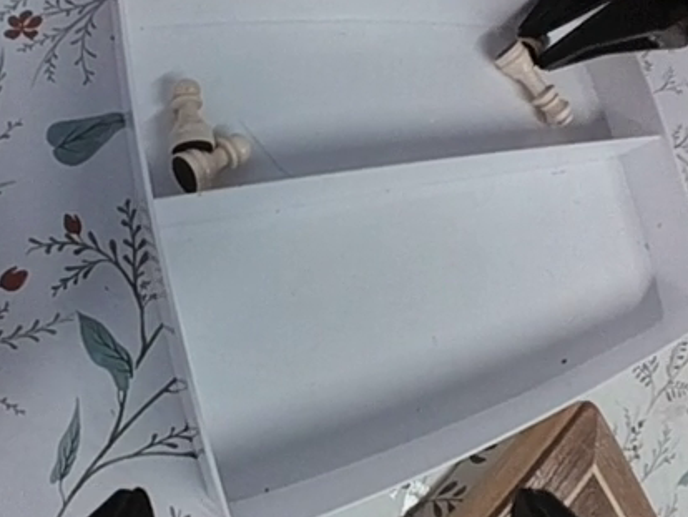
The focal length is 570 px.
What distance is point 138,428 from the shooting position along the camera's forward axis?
174 mm

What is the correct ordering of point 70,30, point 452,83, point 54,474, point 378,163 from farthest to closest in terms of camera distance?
point 452,83 → point 378,163 → point 70,30 → point 54,474

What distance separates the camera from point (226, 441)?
183mm

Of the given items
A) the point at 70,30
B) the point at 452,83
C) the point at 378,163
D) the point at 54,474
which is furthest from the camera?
the point at 452,83

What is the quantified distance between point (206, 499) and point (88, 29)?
178mm

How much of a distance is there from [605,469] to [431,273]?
0.118 m

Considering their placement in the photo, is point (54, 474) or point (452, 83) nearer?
point (54, 474)

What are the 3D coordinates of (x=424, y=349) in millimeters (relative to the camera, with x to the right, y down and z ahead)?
(32, 36, 221)

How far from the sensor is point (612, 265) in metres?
0.277

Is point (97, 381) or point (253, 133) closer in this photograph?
point (97, 381)

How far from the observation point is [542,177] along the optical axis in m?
0.267

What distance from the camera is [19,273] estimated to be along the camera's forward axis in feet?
0.547

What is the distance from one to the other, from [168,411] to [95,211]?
0.236 ft

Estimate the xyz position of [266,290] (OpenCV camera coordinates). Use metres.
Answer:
(-0.027, 0.011, 0.200)

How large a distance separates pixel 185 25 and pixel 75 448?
6.34 inches

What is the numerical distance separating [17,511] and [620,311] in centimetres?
28.4

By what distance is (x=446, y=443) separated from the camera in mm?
204

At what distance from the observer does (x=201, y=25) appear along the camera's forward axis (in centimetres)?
20.8

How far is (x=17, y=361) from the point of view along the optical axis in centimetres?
16.1

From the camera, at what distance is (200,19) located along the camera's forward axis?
0.204m

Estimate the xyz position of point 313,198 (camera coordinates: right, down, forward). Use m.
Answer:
(-0.011, -0.022, 0.203)

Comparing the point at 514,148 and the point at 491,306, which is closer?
the point at 491,306

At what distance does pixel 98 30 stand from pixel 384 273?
147 mm
